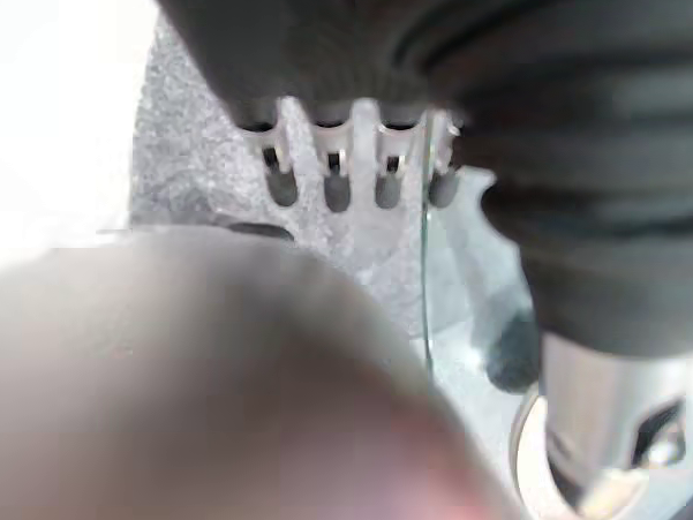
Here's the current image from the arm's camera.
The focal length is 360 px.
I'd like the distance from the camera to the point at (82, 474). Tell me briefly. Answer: The point at (82, 474) is at a depth of 85 millimeters.
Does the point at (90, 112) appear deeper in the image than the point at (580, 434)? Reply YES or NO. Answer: YES
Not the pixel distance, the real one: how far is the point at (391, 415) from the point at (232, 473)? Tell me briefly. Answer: Measured point to point, the point at (391, 415) and the point at (232, 473) are 49 millimeters apart.
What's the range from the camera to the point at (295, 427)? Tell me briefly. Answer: The estimated depth of the point at (295, 427) from the camera is 101 millimeters.
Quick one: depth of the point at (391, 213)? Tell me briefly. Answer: Measured from the camera, the point at (391, 213) is 718 millimeters away.
